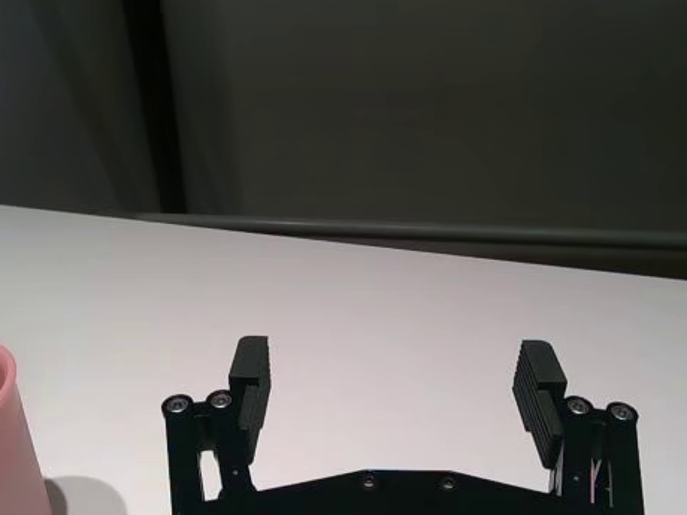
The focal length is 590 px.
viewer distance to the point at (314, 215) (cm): 100.8
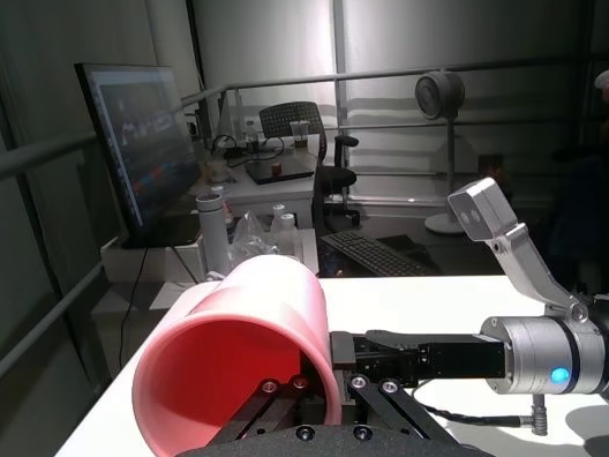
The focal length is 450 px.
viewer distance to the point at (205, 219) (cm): 114.2
